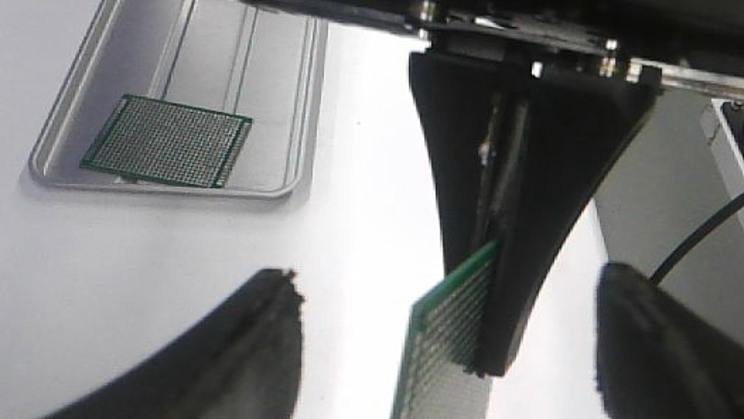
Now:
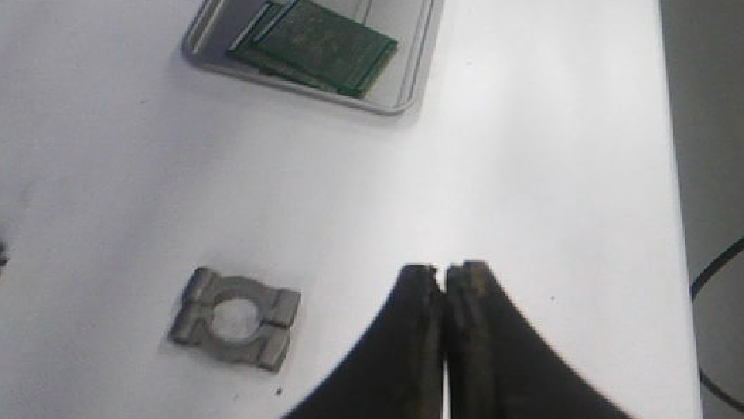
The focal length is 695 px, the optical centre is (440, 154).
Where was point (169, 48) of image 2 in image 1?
[16, 171]
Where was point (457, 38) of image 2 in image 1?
[343, 97]
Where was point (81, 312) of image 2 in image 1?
out of view
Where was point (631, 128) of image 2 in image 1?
hidden
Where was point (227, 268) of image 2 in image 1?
out of view
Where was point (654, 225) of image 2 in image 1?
[575, 262]
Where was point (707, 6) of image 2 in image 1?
out of view
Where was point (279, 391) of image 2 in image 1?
out of view
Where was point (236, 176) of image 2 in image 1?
[106, 305]
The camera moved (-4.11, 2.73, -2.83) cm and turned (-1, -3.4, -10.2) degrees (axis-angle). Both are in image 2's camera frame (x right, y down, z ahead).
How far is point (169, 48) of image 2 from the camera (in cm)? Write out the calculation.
In image 1: (16, 171)
Lens distortion: small
With the camera's turn undone = (16, 171) rotated by (1, 3.4, 10.2) degrees = (75, 89)
Shift in x = 75 - 169 = -94 px
Pixels from centre = 75 - 440 = -365 px
Depth = (focal length * move right - pixels from centre * move ahead) / shift = (695 * (-4.11) - (-365) * (-2.83)) / (-94) = (-2856.45 - 1032.95) / (-94) = -3889.4 / (-94) = 41.4 cm
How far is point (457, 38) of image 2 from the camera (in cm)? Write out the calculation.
In image 1: (343, 97)
Lens distortion: small
With the camera's turn undone = (343, 97) rotated by (1, 3.4, 10.2) degrees = (397, 73)
Shift in x = 397 - 457 = -60 px
Pixels from centre = 397 - 440 = -43 px
Depth = (focal length * move right - pixels from centre * move ahead) / shift = (695 * (-4.11) - (-43) * (-2.83)) / (-60) = (-2856.45 - 121.69) / (-60) = -2978.14 / (-60) = 49.6 cm
